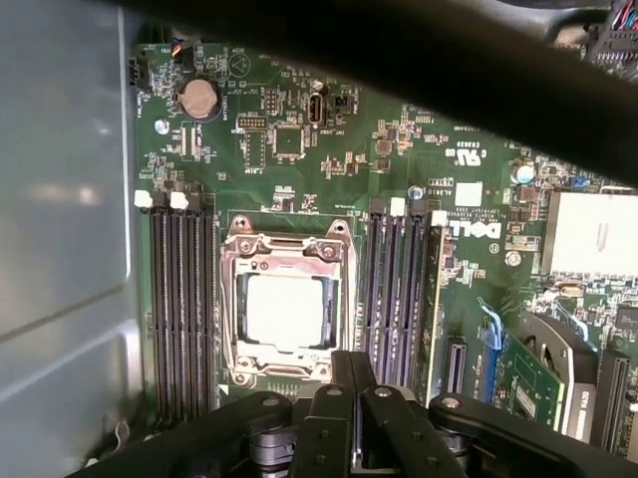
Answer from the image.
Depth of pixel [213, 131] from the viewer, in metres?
0.215 meters.

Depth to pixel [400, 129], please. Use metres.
0.204 meters.

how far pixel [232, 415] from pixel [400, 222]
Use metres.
0.135 meters.

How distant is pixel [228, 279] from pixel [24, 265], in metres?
0.095 meters.

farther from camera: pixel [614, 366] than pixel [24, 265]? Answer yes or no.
Yes.

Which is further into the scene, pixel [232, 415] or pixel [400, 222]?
Pixel [400, 222].

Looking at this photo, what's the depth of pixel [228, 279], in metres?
0.222 meters.

